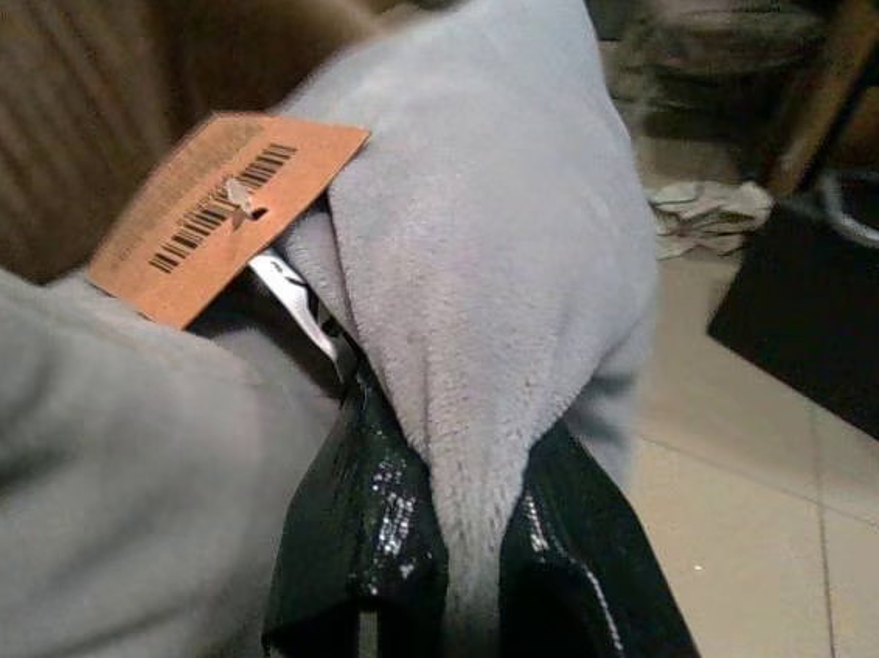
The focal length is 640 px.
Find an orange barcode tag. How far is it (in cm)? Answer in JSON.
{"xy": [225, 208], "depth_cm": 12.6}
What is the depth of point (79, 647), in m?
0.083
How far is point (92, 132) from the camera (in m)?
0.689
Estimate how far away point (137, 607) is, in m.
0.087
